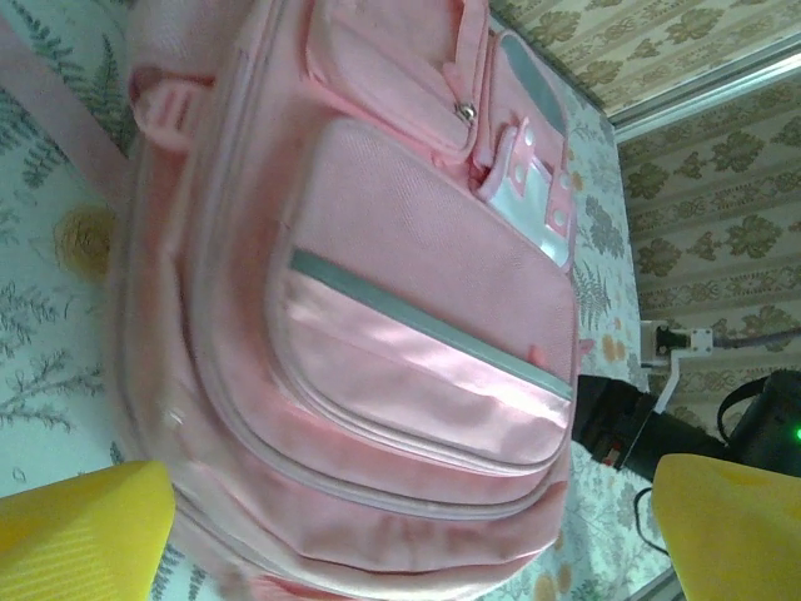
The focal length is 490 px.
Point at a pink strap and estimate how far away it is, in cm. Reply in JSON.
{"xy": [29, 80], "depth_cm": 23.9}
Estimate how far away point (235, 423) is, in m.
0.181
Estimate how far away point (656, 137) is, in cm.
85.7
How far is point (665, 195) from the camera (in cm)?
83.2
